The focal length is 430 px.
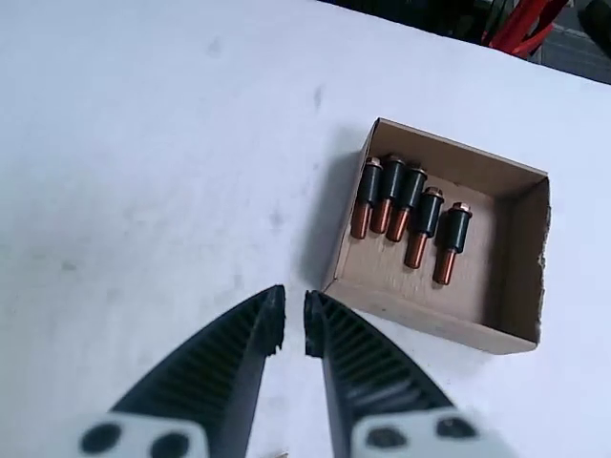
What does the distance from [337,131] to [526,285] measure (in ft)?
0.669

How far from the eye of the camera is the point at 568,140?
42.1 cm

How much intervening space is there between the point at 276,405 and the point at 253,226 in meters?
0.136

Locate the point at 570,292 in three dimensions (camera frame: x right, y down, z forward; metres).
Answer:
(0.217, 0.053, 0.367)

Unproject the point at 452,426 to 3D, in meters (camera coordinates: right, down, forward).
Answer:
(0.025, 0.036, 0.079)

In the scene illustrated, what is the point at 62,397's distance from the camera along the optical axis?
0.960ft

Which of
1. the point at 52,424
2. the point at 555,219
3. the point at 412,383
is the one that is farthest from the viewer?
the point at 555,219

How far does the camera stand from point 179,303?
322 mm

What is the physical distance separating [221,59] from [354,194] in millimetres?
188

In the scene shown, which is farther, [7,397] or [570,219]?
[570,219]

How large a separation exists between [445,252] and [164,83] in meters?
0.286

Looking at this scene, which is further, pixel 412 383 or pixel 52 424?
pixel 52 424

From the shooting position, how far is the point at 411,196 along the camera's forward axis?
35.9 cm

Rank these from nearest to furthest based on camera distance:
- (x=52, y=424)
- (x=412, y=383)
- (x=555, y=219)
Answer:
1. (x=412, y=383)
2. (x=52, y=424)
3. (x=555, y=219)

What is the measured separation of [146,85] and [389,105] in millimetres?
221

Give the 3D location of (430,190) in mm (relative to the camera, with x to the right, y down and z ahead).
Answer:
(98, -33, 363)

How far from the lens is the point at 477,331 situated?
0.300 meters

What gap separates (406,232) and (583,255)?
16.1 cm

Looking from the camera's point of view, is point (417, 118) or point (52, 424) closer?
point (52, 424)

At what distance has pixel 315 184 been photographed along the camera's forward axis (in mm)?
369

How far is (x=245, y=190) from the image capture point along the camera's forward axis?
0.359 m

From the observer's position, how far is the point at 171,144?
36.6 cm

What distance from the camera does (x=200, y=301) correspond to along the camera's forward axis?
0.324 m
